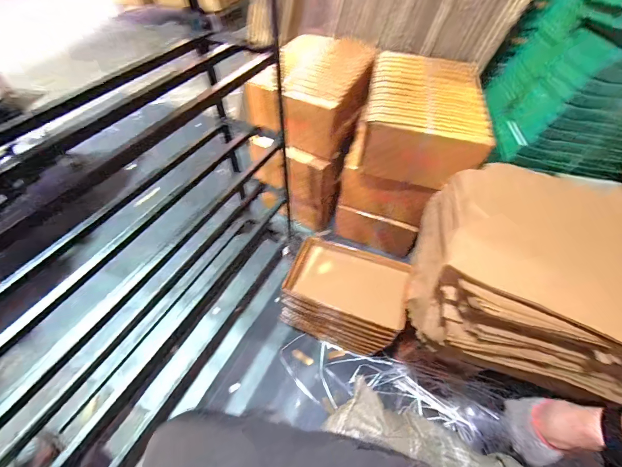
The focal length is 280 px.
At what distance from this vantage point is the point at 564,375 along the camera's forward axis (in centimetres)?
53.1

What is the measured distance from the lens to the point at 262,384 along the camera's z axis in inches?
39.69

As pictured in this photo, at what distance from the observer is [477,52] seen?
1091 millimetres

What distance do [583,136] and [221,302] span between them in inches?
52.67

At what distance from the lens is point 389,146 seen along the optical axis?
0.89 metres

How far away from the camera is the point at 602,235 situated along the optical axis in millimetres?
699

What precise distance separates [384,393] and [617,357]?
66.6cm

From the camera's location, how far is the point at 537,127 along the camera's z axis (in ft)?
2.93

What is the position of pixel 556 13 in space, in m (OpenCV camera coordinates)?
(0.769, -0.689, 0.891)

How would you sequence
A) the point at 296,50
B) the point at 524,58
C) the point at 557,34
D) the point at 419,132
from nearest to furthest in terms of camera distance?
the point at 419,132 → the point at 557,34 → the point at 524,58 → the point at 296,50

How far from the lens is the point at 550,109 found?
86.0 cm

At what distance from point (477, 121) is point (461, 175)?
0.694ft

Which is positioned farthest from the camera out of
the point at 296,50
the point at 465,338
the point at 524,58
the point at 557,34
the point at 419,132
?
the point at 296,50

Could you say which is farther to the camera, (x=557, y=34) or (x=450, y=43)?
(x=450, y=43)

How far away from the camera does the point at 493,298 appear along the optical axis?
49.4cm

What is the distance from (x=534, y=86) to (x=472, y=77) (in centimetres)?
19.8

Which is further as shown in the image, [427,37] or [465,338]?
[427,37]

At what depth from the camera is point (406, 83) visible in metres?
0.98

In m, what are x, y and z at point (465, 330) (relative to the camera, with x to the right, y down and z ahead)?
(0.292, 0.182, 0.538)

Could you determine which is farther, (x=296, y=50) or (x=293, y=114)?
(x=296, y=50)

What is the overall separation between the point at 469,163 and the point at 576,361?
52.6 cm

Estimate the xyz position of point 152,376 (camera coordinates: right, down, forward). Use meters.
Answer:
(-0.540, 0.488, 0.970)

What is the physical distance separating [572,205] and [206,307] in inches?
47.92
